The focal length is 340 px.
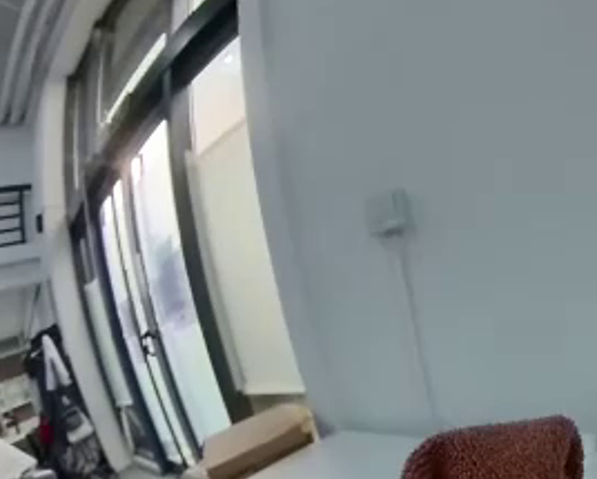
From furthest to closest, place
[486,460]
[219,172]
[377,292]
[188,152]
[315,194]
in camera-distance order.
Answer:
1. [188,152]
2. [219,172]
3. [315,194]
4. [377,292]
5. [486,460]

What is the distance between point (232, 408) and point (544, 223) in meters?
1.633

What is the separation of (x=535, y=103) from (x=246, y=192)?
122.7 centimetres

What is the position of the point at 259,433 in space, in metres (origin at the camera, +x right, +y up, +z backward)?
(-0.127, -0.467, -0.787)

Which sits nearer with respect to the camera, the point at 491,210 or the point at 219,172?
the point at 491,210

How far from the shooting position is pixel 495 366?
53.5cm

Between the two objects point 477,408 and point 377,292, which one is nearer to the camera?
point 477,408

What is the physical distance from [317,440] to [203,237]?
1254mm

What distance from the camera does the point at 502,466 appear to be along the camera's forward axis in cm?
5.4

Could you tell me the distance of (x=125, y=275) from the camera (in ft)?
8.469

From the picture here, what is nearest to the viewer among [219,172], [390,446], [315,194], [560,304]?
[560,304]

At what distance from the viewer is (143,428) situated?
8.880 ft

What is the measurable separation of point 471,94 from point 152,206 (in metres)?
2.049

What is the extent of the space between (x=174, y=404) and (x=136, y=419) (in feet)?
3.255

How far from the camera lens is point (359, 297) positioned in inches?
30.39

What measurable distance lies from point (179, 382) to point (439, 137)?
2.136 metres

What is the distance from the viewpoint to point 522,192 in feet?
1.743

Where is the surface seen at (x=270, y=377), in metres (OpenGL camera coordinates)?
(-0.151, -0.596, -1.480)

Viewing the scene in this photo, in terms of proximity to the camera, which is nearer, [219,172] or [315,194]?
[315,194]

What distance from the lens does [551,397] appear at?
1.460 feet

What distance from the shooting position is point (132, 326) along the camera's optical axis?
101.53 inches

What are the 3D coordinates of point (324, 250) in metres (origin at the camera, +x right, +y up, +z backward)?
(0.060, -0.025, -0.847)

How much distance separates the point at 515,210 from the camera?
0.538m
